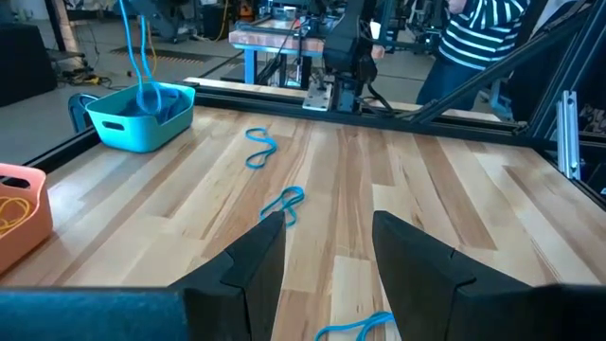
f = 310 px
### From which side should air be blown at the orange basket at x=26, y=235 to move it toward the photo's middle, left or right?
left

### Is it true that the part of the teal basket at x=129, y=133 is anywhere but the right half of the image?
yes

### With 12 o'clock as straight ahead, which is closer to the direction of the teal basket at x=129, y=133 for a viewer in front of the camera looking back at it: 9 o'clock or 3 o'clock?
3 o'clock

